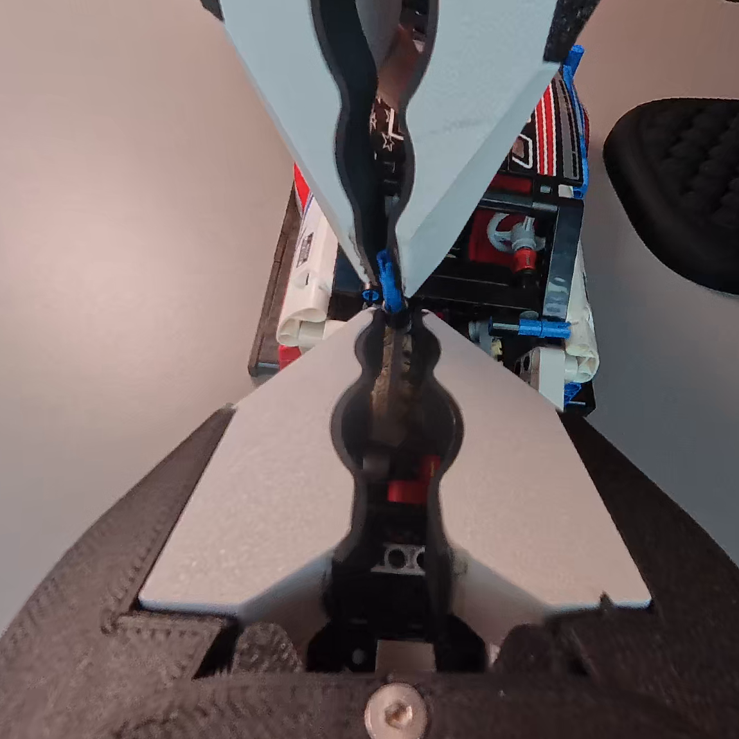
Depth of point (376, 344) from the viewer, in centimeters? around 12.7 cm
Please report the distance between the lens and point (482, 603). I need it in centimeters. around 6.9 cm
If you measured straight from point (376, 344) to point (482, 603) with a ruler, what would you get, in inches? around 2.8 in
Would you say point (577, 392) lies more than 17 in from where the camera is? no
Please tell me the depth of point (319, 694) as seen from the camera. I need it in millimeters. around 53 mm
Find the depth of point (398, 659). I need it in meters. around 0.150 m
